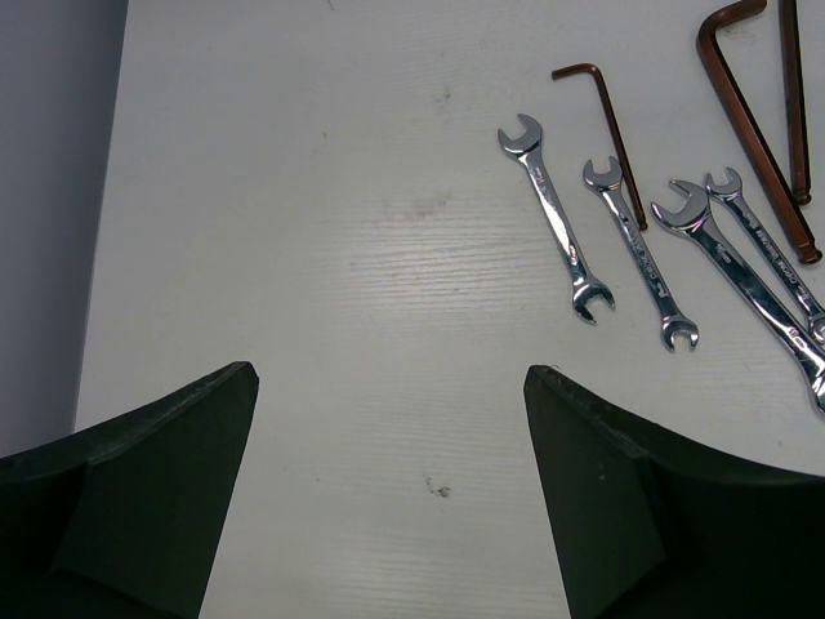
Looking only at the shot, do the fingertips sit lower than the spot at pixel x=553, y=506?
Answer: No.
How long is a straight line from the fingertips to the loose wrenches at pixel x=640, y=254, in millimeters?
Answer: It's 230 millimeters.
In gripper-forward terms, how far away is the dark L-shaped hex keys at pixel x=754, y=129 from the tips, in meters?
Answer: 0.203 meters.
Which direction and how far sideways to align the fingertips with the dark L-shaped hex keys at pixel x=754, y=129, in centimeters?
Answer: 21.8 centimeters right, approximately.
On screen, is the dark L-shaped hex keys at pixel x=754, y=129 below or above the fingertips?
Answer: In the picture, the dark L-shaped hex keys at pixel x=754, y=129 is above the fingertips.
